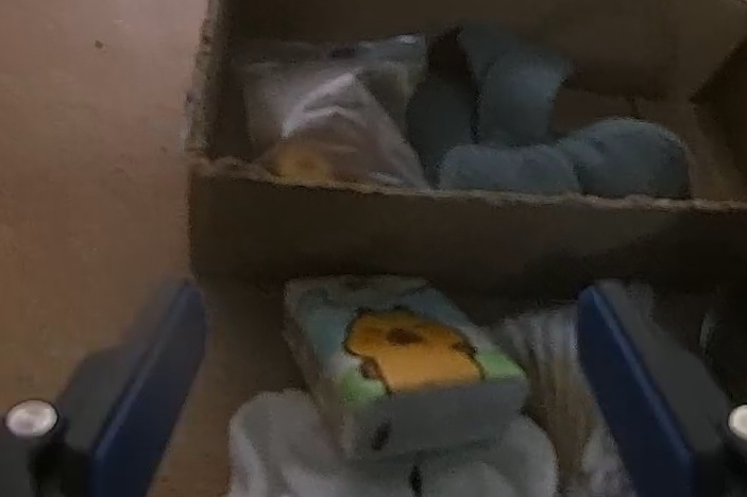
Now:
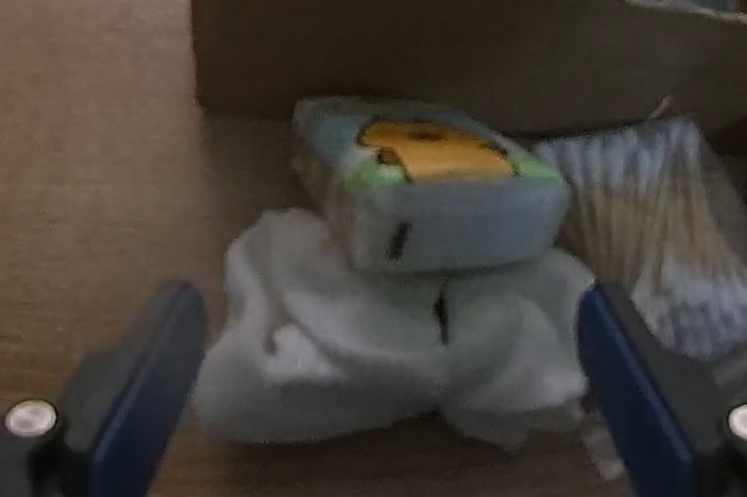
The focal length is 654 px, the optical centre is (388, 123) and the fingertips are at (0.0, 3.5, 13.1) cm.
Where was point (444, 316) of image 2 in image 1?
[419, 484]
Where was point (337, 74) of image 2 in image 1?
[324, 254]
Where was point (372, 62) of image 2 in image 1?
[356, 249]
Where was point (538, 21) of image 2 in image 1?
[507, 225]
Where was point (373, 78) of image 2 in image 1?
[357, 259]
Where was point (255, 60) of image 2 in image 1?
[248, 247]
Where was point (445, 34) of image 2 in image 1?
[421, 233]
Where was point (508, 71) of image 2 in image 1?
[479, 254]
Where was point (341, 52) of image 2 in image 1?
[327, 244]
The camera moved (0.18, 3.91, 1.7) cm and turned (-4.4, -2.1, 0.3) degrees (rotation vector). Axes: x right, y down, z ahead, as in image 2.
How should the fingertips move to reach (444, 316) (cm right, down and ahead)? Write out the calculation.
Match in image 1: (419, 484)
Lens distortion: too large to triangulate
Depth by eye: about 13.9 cm
Right of the camera = (x - centre x) * depth / focal length = (444 - 388) * 13.9 / 654 = 1.2 cm
Down from the camera = (y - centre y) * depth / focal length = (316 - 123) * 13.9 / 654 = 4.1 cm
From the fingertips = (right, down, depth) - fingertips = (1.2, 4.1, 13.9) - (0.0, 3.5, 13.1) = (1.2, 0.6, 0.8) cm
Between the fingers? maybe
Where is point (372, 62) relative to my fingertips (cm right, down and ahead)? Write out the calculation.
Match in image 1: (356, 249)
Lens distortion: small
With the camera's turn undone = (356, 249) rotated by (4.4, 2.1, -0.3) degrees = (381, 198)
Shift in y = 198 - 62 = 136 px
Pixels from centre = 198 - 123 = 75 px
Depth = (focal length * move down - pixels from centre * move ahead) / shift = (654 * 3.91 - 75 * 1.7) / 136 = (2557.14 - 127.5) / 136 = 2429.64 / 136 = 17.9 cm
Right of the camera = (x - centre x) * depth / focal length = (372 - 388) * 17.9 / 654 = -0.4 cm
Down from the camera = (y - centre y) * depth / focal length = (62 - 123) * 17.9 / 654 = -1.7 cm
From the fingertips = (right, down, depth) - fingertips = (-0.4, -1.7, 17.9) - (0.0, 3.5, 13.1) = (-0.4, -5.2, 4.8) cm
Between the fingers? no
